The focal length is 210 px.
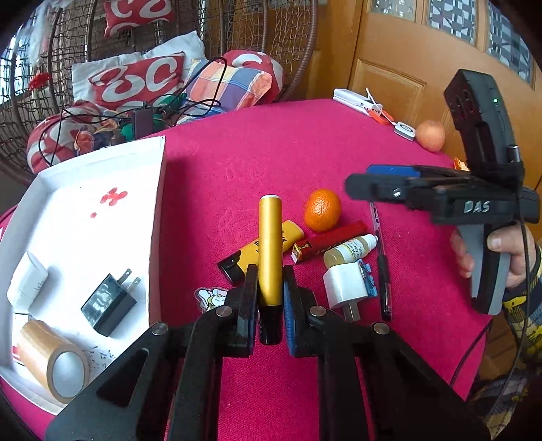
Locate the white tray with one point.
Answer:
(159,190)

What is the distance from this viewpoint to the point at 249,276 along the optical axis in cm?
10.4

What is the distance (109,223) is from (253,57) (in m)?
0.495

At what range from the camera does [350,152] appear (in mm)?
318

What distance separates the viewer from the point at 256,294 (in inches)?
3.71

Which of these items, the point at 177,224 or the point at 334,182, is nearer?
the point at 177,224

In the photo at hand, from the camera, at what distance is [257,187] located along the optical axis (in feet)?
0.778

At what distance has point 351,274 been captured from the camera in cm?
13.9

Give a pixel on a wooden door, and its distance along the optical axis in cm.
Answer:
(400, 75), 40.3 cm

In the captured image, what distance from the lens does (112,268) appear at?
0.146 m

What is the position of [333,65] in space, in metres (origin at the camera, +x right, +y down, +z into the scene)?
(0.221, -0.530, 0.537)

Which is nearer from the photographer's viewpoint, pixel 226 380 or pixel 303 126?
pixel 226 380

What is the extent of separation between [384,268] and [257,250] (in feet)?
0.379

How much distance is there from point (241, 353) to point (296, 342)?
0.069 ft

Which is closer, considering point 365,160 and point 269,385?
point 269,385

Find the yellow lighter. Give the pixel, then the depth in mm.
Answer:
[270,258], 100 mm

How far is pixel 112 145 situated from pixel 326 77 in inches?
26.72

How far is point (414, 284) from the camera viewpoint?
0.163m

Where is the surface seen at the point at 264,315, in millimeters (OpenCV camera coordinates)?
(-2, 47, 96)

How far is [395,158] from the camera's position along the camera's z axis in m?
0.328
